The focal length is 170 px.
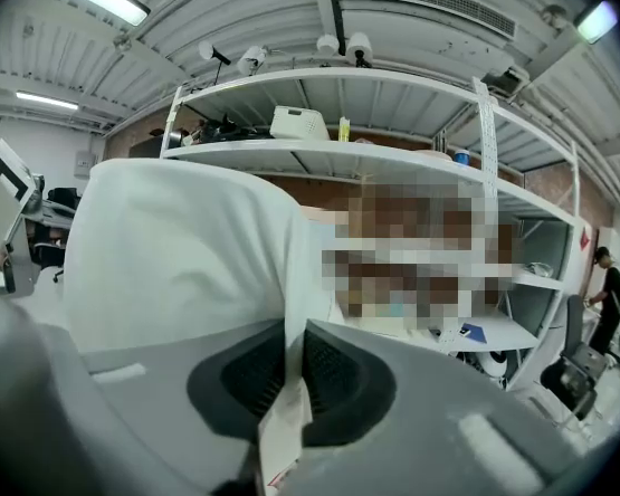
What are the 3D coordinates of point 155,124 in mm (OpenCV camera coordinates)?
(-2289, -1829, 1546)

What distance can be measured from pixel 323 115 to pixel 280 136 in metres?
0.568

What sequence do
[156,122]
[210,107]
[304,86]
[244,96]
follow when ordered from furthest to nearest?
1. [156,122]
2. [210,107]
3. [244,96]
4. [304,86]

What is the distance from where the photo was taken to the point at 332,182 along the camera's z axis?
50.02 inches

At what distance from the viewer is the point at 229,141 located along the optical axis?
72.9cm

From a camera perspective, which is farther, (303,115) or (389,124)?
(389,124)

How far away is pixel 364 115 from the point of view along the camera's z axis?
3.072 ft

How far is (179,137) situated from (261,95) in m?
0.755

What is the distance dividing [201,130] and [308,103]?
0.738 metres

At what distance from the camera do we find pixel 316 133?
70.8 centimetres

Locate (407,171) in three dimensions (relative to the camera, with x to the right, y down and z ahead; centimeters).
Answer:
(48.4, -36.8, 72.6)

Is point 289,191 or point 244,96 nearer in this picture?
point 244,96

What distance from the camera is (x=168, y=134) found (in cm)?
80.8

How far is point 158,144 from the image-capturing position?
3.563 ft

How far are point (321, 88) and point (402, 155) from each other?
24.36 inches

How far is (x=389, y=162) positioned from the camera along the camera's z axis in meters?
0.659

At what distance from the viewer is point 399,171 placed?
761 mm

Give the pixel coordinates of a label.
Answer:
(279, 446)
